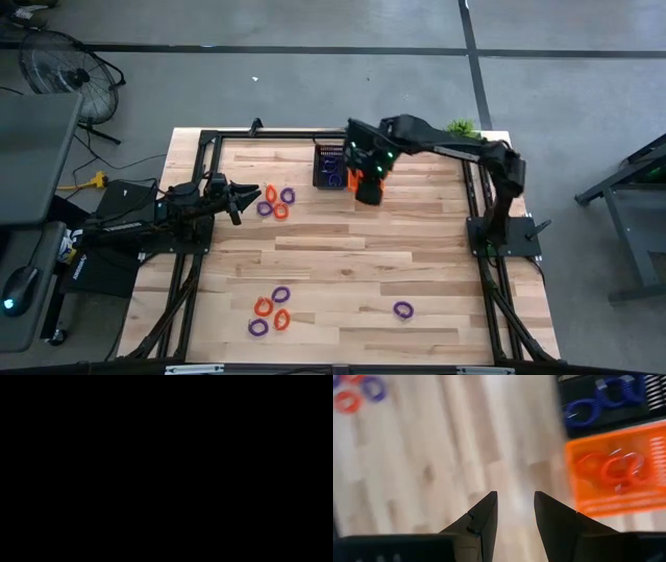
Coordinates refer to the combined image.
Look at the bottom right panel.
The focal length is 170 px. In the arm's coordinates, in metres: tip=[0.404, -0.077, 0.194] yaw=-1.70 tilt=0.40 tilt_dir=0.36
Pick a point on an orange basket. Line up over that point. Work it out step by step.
Orange basket: pixel (614, 500)
Spot straight below the gripper: (530, 478)
Offset right in the picture ≈ 0.135 m
Offset up in the picture ≈ -0.033 m
Picture right, in the arm's axes = (cos(yaw), sin(yaw)) = (cos(-1.70), sin(-1.70)) = (-0.129, -0.992)
Picture up, in the arm's axes = (-sin(yaw), cos(yaw)) = (0.992, -0.129)
Move = offset right × picture right + offset up × picture up = 0.135 × (-0.129, -0.992) + (-0.033) × (0.992, -0.129) = (-0.050, -0.130) m
Goal = tip + move = (0.404, -0.077) + (-0.050, -0.130) = (0.354, -0.207) m
Distance to move = √((-0.050)² + (-0.130)²) = 0.139 m
Lined up before the move (within 0.02 m)? 0.139 ≥ 0.02, so no
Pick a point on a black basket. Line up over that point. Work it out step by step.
Black basket: pixel (604, 418)
Spot straight below the gripper: (530, 478)
Offset right in the picture ≈ 0.119 m
Offset up in the picture ≈ 0.098 m
Picture right, in the arm's axes = (cos(yaw), sin(yaw)) = (cos(-1.70), sin(-1.70)) = (-0.129, -0.992)
Picture up, in the arm's axes = (-sin(yaw), cos(yaw)) = (0.992, -0.129)
Move = offset right × picture right + offset up × picture up = 0.119 × (-0.129, -0.992) + 0.098 × (0.992, -0.129) = (0.082, -0.131) m
Goal = tip + move = (0.404, -0.077) + (0.082, -0.131) = (0.486, -0.208) m
Distance to move = √(0.082² + (-0.131)²) = 0.155 m
Lined up before the move (within 0.02 m)? 0.155 ≥ 0.02, so no
